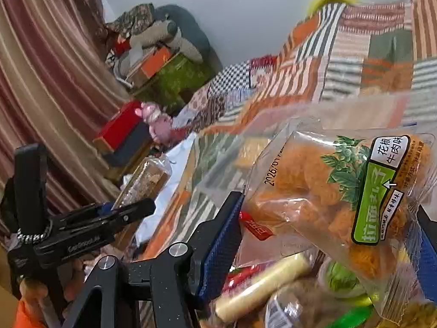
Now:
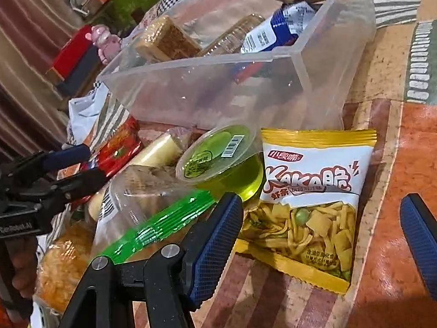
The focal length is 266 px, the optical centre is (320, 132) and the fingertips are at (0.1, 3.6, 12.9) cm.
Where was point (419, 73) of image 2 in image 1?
out of view
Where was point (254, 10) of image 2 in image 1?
[331, 119]
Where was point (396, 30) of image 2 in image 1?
out of view
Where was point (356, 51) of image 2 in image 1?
out of view
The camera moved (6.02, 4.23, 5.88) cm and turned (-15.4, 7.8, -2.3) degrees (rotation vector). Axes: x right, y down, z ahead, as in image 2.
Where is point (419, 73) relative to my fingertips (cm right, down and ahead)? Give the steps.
Match in image 1: out of view, so can't triangulate
Estimated depth ≈ 17.5 cm
Right of the camera ≈ 7.0 cm
Down from the camera ≈ -4.2 cm
Offset = (right, down, depth) - fingertips = (7.0, -4.2, 17.5) - (0.1, 3.6, 12.9) = (6.9, -7.8, 4.6) cm
Between the fingers? no
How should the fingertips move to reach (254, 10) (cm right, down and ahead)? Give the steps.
Match in image 1: (331, 119)
Lens distortion: too large to triangulate
Estimated depth ≈ 25.9 cm
Right of the camera ≈ -7.1 cm
Down from the camera ≈ -13.1 cm
Offset = (right, down, depth) - fingertips = (-7.1, -13.1, 25.9) - (0.1, 3.6, 12.9) = (-7.2, -16.7, 13.0) cm
Between the fingers? no
